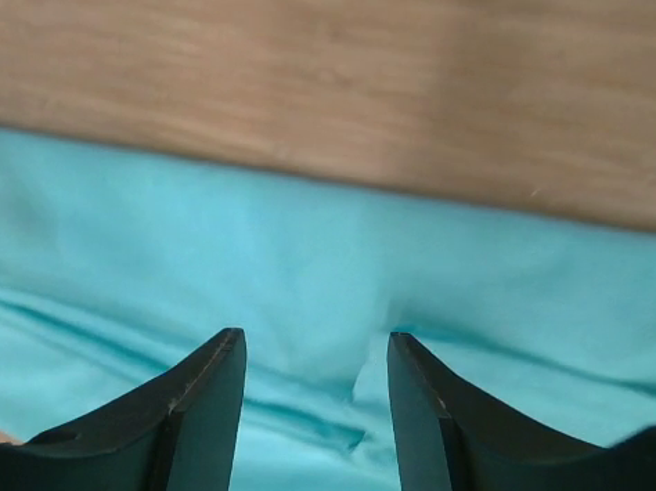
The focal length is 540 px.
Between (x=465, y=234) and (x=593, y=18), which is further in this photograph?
(x=465, y=234)

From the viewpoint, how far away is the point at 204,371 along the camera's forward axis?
10.6cm

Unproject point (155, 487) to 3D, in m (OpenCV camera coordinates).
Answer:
(-0.023, 0.033, 0.071)

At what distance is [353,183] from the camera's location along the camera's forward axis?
0.23 meters

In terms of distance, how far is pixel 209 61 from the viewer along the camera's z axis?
245 millimetres

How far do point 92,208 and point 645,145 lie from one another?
26.2 cm

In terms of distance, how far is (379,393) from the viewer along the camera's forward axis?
0.765 ft

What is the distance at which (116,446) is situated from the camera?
66mm

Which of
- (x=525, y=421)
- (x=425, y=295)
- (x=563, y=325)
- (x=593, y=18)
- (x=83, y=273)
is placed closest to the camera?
(x=525, y=421)

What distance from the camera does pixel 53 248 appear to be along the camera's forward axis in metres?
0.32

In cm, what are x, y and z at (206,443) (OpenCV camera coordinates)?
(-2.3, 3.7, 10.0)

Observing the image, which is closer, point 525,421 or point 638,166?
point 525,421

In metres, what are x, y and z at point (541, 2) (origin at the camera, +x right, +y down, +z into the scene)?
(0.071, -0.081, 0.184)

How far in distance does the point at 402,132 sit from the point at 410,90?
16 millimetres

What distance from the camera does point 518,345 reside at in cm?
21.2

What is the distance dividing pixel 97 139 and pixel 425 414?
0.25 metres

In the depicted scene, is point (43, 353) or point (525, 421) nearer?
point (525, 421)

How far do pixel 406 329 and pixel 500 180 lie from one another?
7.4 centimetres

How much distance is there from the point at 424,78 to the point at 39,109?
21.5 cm

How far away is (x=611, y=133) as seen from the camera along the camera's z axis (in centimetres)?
18.5

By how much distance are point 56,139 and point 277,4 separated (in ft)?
0.50

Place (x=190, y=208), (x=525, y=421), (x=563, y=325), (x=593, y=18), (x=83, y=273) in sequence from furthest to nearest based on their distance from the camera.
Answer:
(x=83, y=273), (x=190, y=208), (x=563, y=325), (x=593, y=18), (x=525, y=421)

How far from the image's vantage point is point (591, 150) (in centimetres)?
18.9
